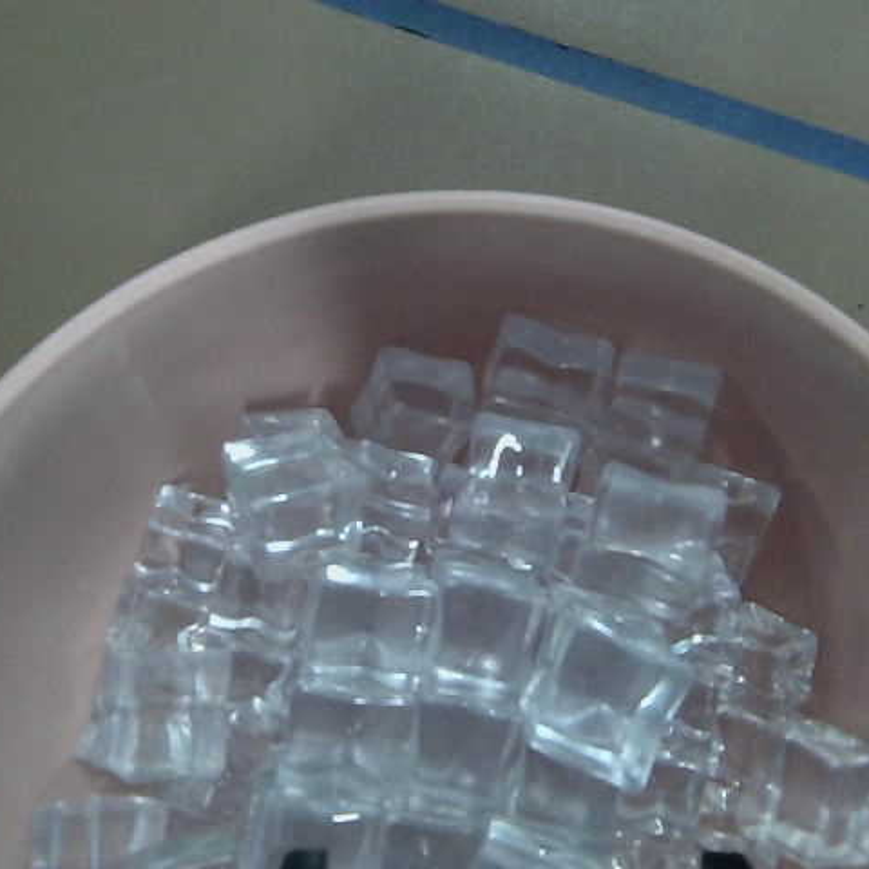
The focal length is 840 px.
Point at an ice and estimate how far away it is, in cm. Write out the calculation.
Location: (415, 402)
Endpoints: (404, 449), (424, 355)
Apparent size = √((424 - 404)² + (449 - 355)²) = 96 px
Real size ≈ 2.1 cm
Depth = focal length · real size / apparent size = 840 · 2.1 / 96 = 18.4 cm
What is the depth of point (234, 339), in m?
0.157
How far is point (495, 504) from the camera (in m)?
0.170
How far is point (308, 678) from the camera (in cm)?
16.8
